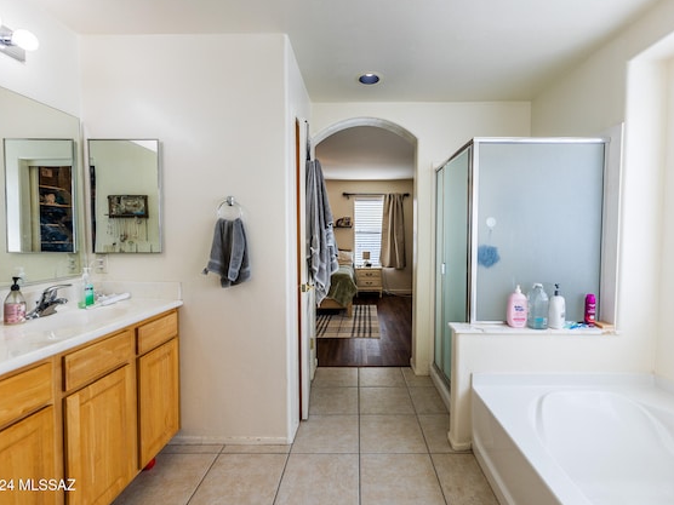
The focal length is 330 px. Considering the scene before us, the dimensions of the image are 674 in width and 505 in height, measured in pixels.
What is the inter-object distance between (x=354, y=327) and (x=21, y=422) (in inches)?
143

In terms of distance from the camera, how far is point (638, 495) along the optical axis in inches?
55.6

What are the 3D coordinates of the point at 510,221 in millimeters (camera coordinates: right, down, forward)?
(1069, -193, 1958)

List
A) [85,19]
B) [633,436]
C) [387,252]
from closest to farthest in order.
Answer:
1. [633,436]
2. [85,19]
3. [387,252]

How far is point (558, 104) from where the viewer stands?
237cm

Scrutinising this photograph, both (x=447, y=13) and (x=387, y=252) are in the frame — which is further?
(x=387, y=252)

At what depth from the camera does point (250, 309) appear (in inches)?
79.7

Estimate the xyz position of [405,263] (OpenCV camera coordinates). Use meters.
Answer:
(1.52, 0.24, 7.16)

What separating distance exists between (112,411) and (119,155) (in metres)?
1.38

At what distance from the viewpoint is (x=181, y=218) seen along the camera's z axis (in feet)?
6.66

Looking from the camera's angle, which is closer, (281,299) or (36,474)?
(36,474)

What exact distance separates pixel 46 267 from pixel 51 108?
0.84 metres

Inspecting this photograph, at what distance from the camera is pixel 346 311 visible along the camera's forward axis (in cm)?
527

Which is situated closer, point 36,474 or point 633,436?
point 36,474

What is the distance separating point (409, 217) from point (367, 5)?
5.77 metres

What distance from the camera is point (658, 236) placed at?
1759 millimetres

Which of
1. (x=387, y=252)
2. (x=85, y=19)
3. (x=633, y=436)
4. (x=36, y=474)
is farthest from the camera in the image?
(x=387, y=252)

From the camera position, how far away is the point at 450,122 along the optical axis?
9.41 feet

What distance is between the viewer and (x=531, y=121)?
2.79 metres

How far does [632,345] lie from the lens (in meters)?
1.81

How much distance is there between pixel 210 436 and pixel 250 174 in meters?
1.60

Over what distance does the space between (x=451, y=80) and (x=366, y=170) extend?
12.2ft

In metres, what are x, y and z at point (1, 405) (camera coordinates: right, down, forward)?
(-0.99, 0.45, 1.06)
